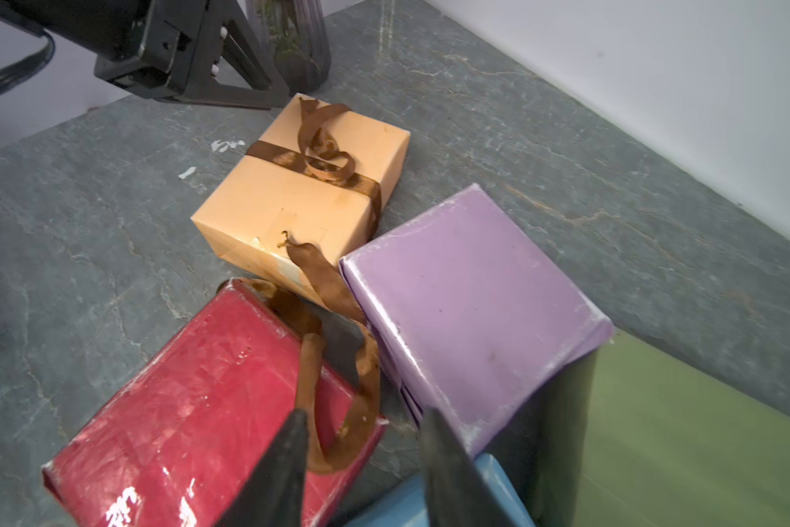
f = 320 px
Let me know if the red box at column 156, row 465 or the brown ribbon at column 319, row 167 is nearer to the fingertips.
red box

Let me know if the lilac box at column 482, row 319 or the tan-orange gift box at column 268, row 201 is nearer to the fingertips.
lilac box

